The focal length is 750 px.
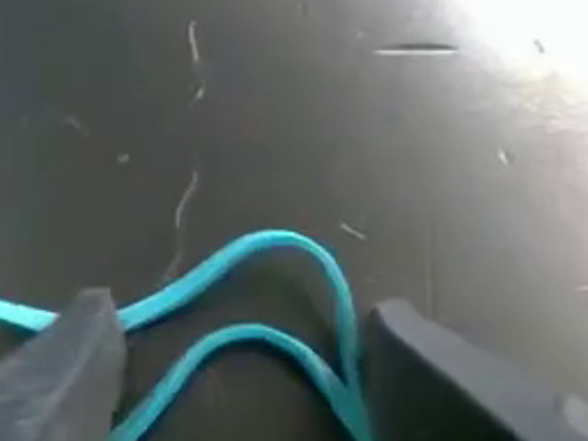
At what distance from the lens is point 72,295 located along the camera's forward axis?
0.358ft

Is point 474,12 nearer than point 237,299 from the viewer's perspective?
No

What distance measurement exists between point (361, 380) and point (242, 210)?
32 mm

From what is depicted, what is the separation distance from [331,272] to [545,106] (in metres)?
0.05

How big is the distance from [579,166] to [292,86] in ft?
0.17

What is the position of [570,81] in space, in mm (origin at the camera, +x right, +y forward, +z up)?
(50, 145, 25)

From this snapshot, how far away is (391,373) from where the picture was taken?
0.311 feet

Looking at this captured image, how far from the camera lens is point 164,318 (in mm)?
112

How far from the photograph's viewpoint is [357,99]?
0.440ft

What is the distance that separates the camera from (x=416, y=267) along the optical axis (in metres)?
0.13

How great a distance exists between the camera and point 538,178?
0.14m

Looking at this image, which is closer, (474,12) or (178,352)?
(178,352)

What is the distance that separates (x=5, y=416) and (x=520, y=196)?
0.318 feet

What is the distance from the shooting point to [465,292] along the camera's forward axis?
0.13m

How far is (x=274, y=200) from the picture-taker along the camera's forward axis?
123 mm

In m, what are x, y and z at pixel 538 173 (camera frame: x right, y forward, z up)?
(0.042, 0.137, 0.008)

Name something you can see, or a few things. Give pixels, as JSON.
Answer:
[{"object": "blue rubber band", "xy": [136, 345]}]
